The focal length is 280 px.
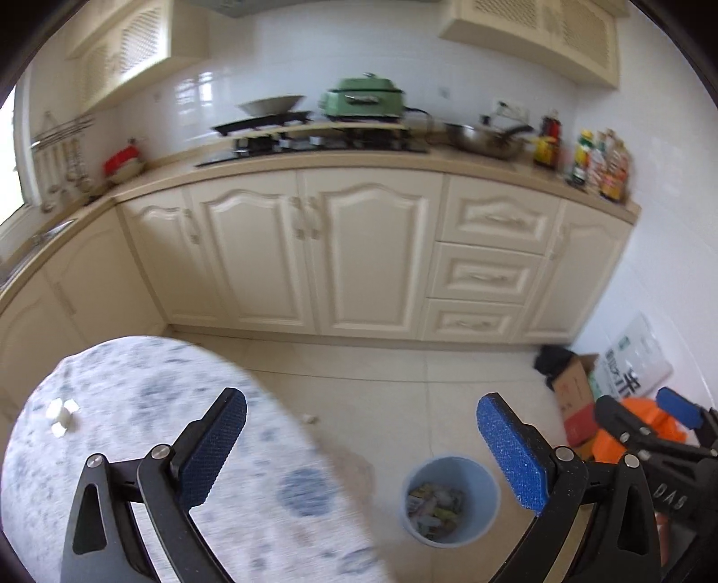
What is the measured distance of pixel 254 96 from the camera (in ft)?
3.003

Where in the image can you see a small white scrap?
(309, 419)

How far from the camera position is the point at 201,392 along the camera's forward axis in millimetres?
219

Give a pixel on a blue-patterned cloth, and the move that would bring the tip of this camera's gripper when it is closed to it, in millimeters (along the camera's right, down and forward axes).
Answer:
(148, 425), offset (-193, 69, 56)

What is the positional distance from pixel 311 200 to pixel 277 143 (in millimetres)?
288

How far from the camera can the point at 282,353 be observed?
3.686 ft

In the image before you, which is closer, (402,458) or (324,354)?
(402,458)

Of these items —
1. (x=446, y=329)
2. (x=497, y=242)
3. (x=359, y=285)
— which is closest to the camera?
(x=497, y=242)

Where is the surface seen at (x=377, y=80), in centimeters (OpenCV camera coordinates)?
(4.9, -64.6, 57.3)

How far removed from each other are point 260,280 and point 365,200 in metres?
0.465

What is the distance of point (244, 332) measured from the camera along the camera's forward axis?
3.799 feet

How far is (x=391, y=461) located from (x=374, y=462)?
0.178 feet

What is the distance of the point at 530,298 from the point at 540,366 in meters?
0.362

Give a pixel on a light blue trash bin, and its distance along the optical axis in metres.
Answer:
(450,499), 0.645 metres

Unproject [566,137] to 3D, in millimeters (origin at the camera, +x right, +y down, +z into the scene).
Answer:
(903, -763, 776)

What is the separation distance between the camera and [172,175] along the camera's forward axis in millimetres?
678

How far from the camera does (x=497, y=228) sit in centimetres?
74.6

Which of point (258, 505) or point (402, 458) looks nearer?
point (258, 505)

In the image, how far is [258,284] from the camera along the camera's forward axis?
3.126ft

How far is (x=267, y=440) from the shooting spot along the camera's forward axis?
19.0 centimetres
